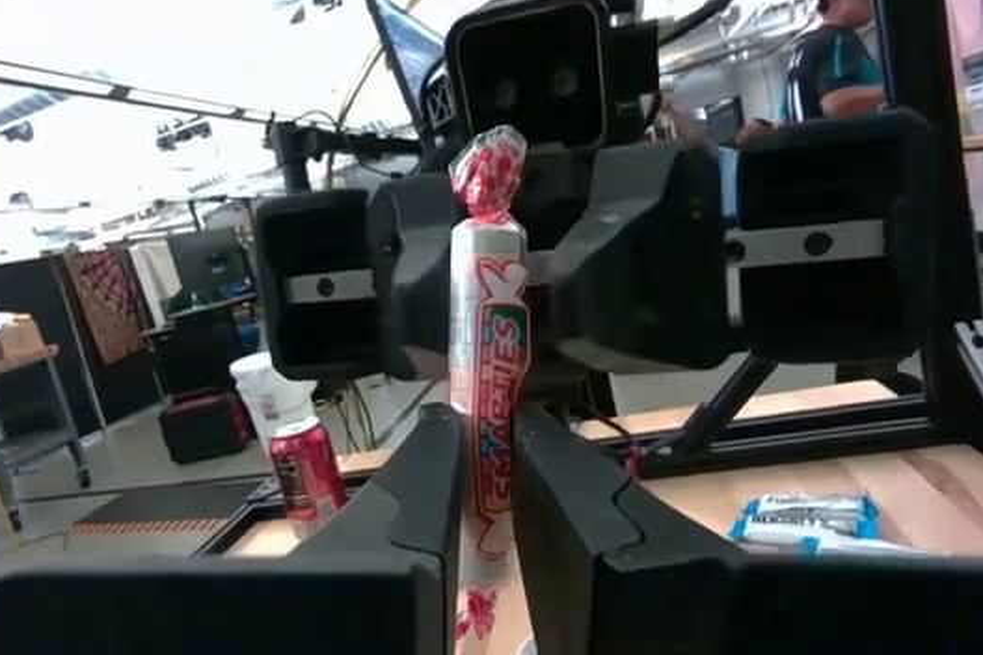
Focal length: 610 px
[request] Vertically, in the tool's frame, how far is it from the tool tip's line to the slim pinkish-white candy stick located at (488, 339), in mm? A rough figure will do. Just the number. Positive means down.
[reply] -17
